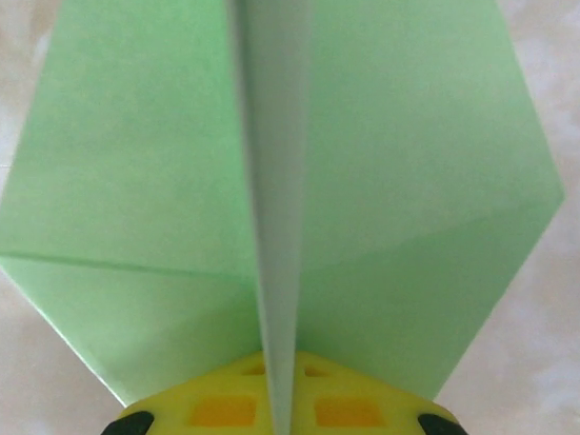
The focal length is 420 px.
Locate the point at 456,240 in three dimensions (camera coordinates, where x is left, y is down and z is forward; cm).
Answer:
(-3.8, 0.5, 9.4)

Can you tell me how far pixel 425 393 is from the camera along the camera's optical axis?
10.5 cm

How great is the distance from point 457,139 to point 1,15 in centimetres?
9.4

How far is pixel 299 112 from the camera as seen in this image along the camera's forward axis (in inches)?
3.42

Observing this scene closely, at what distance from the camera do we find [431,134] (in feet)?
0.29

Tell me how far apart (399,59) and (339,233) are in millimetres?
39

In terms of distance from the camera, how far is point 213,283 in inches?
3.46

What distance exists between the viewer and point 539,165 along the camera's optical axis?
0.09 m

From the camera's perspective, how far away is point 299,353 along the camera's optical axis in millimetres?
88

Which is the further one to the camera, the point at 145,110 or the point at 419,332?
the point at 419,332

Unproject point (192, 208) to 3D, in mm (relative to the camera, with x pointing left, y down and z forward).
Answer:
(20, -2, 85)

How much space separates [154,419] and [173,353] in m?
0.03

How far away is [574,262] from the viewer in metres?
0.10

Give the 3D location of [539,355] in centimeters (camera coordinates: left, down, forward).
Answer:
(-6.4, 3.5, 10.6)

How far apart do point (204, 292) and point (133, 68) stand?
46 mm

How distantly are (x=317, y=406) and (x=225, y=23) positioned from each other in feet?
0.23

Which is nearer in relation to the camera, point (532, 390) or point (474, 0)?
point (474, 0)

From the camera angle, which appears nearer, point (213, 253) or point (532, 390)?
point (213, 253)

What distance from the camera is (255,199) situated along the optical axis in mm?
89

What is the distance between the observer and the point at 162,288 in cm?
8.6

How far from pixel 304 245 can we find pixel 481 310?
0.154 feet
